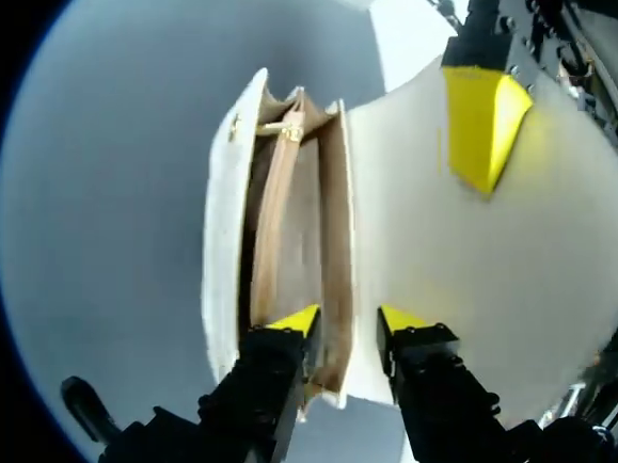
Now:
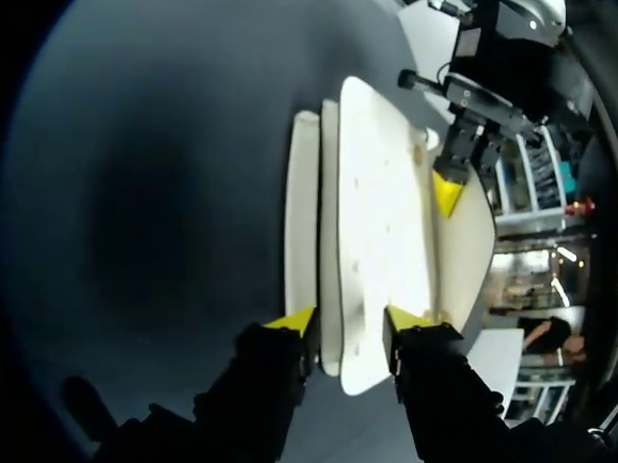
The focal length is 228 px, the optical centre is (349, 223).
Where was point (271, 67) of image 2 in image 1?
[188, 106]
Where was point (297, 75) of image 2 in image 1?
[211, 105]
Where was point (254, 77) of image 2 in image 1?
[173, 119]
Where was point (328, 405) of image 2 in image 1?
hidden
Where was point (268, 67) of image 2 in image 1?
[185, 106]
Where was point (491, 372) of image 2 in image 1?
hidden
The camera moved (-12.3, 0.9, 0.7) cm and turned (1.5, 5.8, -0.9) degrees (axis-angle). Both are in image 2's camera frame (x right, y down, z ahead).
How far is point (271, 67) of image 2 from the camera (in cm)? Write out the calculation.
In image 1: (188, 106)
Lens distortion: too large to triangulate
Depth by eye: about 15.5 cm
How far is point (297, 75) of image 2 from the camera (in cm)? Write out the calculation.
In image 1: (211, 105)
Lens distortion: too large to triangulate
Depth by eye: about 17.5 cm
